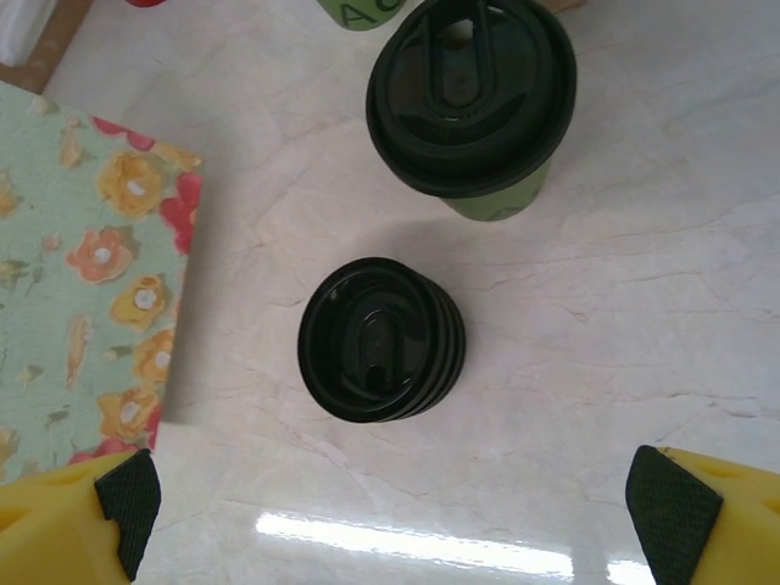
Query: How far should the hand move laterally to line up with the coffee?
Result: right by 33 mm
Query: In the wrist camera, up or down from the end effector centerline, how far is the coffee?
Result: up by 61 mm
Query: How much further along its pointing direction must the tool tip go to reach the level of the coffee?
Result: 138 mm
